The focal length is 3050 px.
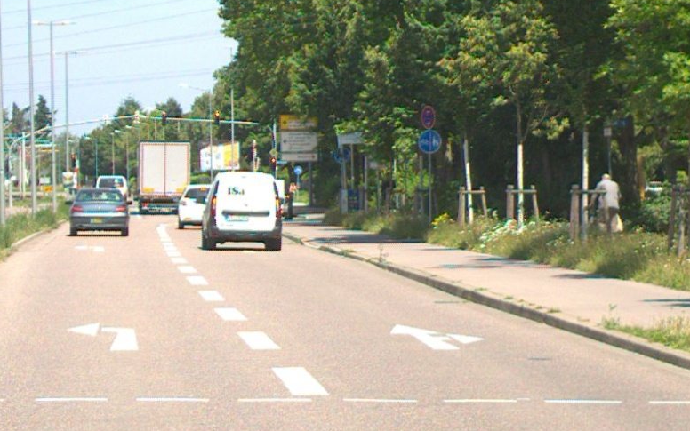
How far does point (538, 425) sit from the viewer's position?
18998mm

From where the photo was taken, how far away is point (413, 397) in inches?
838

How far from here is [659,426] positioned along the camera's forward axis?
62.6ft

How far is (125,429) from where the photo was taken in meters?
18.4

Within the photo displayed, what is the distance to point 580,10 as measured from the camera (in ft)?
173

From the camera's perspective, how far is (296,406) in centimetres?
2027

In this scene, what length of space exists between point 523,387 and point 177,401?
2.97 m

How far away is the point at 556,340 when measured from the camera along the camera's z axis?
29063 mm

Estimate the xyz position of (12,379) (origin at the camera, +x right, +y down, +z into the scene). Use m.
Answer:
(-2.50, 1.23, 22.88)

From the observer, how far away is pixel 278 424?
61.7 ft

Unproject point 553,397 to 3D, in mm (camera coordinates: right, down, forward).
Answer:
(1457, 1270, 21373)

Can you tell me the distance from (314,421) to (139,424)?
4.09 ft

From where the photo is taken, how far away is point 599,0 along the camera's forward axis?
52.4m

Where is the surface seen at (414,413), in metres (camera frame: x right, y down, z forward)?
(0.45, 1.28, 19.78)
